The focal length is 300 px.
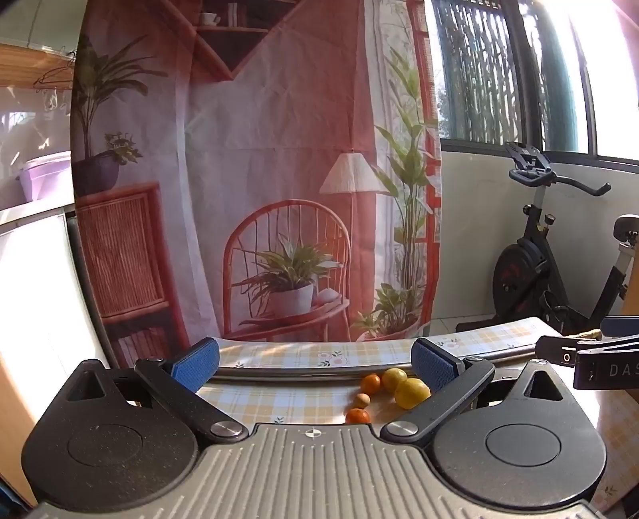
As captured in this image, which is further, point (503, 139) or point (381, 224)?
point (503, 139)

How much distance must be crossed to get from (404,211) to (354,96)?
1.448ft

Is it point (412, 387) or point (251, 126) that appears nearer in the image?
point (412, 387)

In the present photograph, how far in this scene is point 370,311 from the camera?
1.07m

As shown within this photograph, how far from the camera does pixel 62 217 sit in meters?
0.95

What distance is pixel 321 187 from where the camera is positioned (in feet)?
2.69

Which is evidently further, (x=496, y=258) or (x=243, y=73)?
(x=496, y=258)

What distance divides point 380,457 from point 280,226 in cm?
75.5

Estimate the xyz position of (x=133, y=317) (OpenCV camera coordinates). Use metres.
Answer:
(-0.436, 0.112, 0.620)

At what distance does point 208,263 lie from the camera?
2.327 feet

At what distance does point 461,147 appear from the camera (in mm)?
1424

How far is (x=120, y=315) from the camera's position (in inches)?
23.68

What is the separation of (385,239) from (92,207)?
88.8cm

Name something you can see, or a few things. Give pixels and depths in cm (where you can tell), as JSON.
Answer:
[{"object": "white cabinet", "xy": [32, 279]}, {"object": "beige ball", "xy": [361, 400], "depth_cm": 47.2}]

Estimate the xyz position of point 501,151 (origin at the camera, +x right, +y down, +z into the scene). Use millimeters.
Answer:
(1102, -706, 1412)

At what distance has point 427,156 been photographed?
1030 mm

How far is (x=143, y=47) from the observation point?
1.522 feet

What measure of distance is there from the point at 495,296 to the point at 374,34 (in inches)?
55.96
